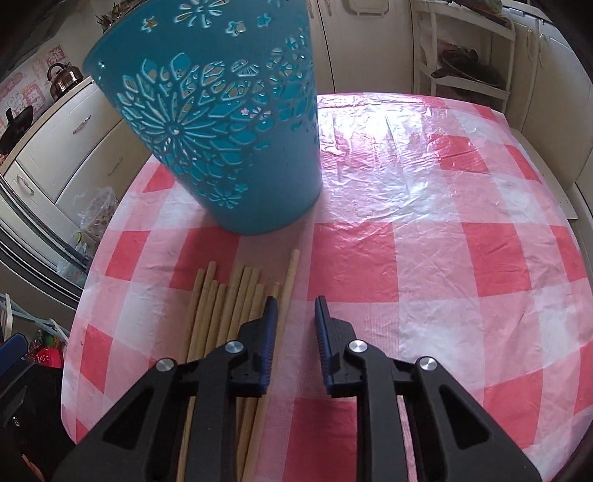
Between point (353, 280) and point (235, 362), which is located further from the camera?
point (353, 280)

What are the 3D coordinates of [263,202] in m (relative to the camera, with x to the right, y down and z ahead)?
(-0.020, -0.028, 0.138)

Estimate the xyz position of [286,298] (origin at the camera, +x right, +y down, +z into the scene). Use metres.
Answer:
(-0.006, 0.031, 0.137)

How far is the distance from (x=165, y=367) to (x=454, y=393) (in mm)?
98

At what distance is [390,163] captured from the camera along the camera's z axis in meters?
0.177

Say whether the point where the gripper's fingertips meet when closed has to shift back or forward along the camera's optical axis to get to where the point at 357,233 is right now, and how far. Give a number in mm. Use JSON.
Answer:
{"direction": "forward", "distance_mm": 21}

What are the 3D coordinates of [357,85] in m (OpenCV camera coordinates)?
(0.274, -0.738, 0.814)

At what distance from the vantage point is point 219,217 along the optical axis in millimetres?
155

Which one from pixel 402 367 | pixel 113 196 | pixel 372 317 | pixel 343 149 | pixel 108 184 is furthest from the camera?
pixel 108 184

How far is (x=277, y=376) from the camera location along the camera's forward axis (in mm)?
113

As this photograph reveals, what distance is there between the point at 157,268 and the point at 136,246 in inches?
1.99

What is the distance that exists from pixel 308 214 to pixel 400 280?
81 mm

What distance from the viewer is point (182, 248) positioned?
0.577ft

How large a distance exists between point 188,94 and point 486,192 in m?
0.217

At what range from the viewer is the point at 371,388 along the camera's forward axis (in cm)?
5.8

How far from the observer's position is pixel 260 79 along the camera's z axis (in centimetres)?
7.4

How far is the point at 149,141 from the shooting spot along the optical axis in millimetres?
91

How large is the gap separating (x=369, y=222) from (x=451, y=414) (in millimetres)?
129

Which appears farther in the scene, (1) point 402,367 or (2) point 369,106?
(2) point 369,106

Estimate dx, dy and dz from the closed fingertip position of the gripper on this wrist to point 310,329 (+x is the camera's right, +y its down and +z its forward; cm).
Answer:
(0.7, 0.9, -0.5)

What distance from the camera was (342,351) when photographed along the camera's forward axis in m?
0.079

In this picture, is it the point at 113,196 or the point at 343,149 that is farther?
the point at 113,196

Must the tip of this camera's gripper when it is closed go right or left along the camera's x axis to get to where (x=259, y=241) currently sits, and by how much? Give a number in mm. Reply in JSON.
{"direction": "left", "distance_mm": 27}

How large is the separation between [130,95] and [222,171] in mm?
64

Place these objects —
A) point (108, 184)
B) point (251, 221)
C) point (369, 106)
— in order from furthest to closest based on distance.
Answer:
point (108, 184)
point (369, 106)
point (251, 221)

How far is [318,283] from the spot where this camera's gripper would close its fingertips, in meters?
0.022

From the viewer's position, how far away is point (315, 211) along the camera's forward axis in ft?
0.546
